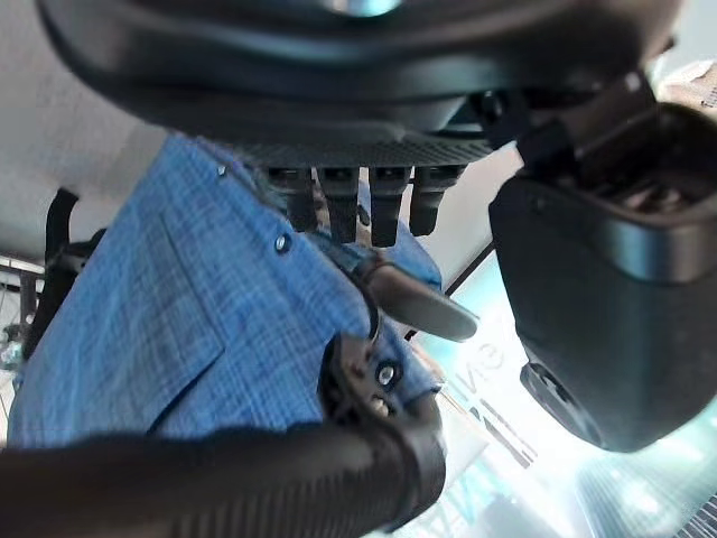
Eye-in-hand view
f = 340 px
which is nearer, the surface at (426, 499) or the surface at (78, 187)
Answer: the surface at (426, 499)
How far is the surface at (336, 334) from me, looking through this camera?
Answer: about 0.185 meters
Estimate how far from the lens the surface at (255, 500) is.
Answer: about 0.081 meters
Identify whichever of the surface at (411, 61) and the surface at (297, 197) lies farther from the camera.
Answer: the surface at (297, 197)
